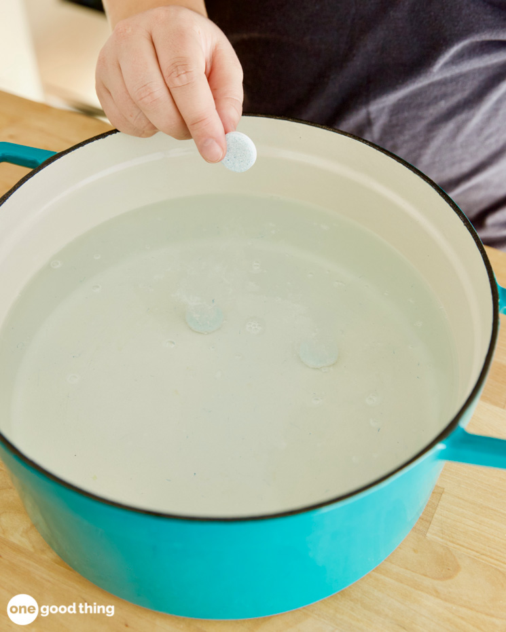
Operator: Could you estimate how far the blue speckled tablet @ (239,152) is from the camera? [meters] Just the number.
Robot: 0.54
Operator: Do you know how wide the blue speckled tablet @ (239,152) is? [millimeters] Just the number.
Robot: 24
